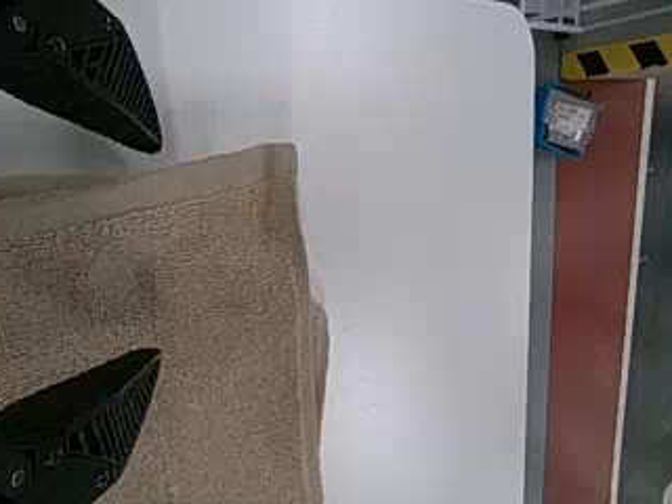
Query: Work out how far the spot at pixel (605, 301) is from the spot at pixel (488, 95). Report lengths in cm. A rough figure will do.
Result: I get 257 centimeters.
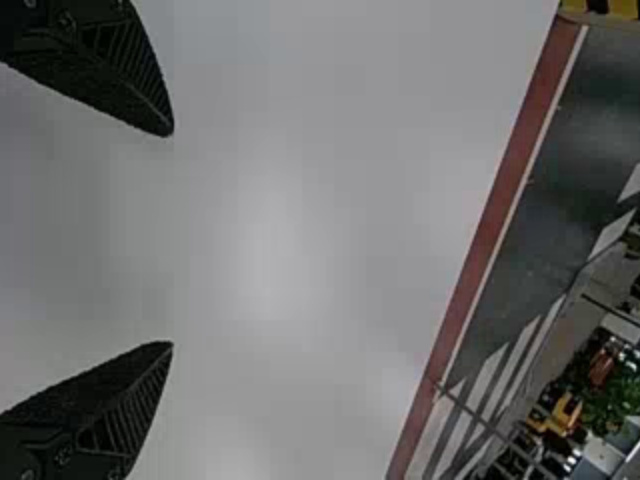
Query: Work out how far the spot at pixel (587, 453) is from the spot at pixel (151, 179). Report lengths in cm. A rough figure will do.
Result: I get 1284 centimeters.
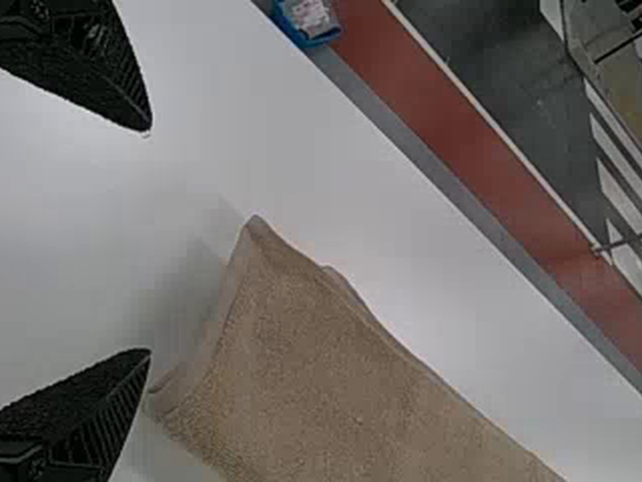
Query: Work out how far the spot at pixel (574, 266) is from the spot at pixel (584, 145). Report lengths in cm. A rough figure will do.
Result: I get 199 centimeters.
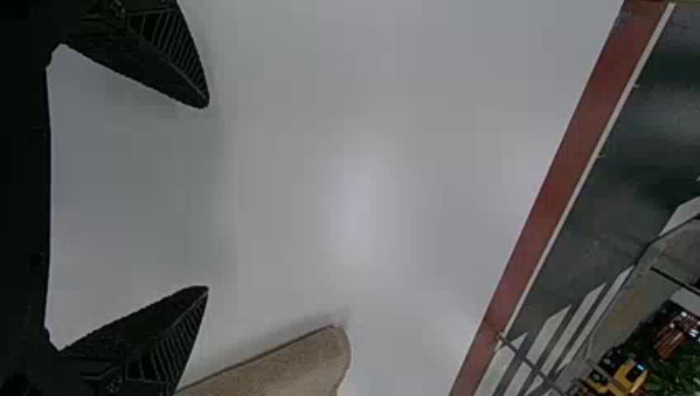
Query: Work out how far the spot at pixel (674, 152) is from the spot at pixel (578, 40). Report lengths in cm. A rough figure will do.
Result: I get 456 centimeters.
